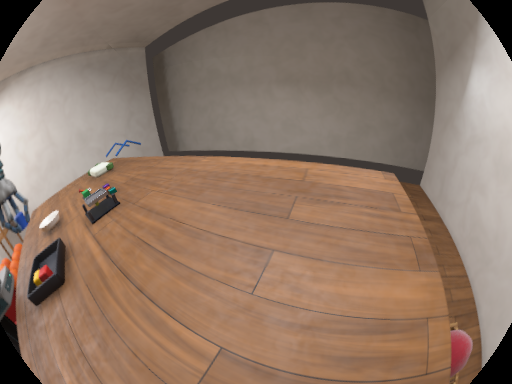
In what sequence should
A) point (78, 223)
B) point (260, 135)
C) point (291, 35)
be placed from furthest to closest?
point (260, 135) > point (291, 35) > point (78, 223)

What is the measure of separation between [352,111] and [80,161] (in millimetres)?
5088

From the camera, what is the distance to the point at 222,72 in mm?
3040

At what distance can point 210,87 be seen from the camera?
332.6 cm

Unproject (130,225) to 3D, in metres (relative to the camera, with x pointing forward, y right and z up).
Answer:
(0.498, -0.449, -0.120)

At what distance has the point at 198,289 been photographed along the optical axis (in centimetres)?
30.2

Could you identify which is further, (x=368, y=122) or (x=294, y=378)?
(x=368, y=122)

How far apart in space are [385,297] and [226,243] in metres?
0.384

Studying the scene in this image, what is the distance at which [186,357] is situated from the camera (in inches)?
6.90

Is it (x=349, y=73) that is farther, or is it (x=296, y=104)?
(x=296, y=104)

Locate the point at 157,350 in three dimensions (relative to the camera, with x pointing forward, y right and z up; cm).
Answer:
(17.6, -17.3, -27.9)

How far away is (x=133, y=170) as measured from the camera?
1.062 m

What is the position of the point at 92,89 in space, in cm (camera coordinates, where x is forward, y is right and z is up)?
(182.7, -315.6, 197.8)

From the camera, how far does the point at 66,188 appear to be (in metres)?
1.068

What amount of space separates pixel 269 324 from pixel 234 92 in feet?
12.444

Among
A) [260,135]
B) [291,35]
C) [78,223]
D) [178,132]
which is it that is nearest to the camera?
[78,223]

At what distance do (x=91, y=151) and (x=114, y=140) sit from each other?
0.578 meters

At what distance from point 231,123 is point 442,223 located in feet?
13.604

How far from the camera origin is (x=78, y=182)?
3.736 feet

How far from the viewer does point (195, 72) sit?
3236mm

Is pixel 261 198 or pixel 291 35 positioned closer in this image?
pixel 261 198

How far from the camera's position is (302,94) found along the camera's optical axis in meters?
2.731

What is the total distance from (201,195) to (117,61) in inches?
163.67
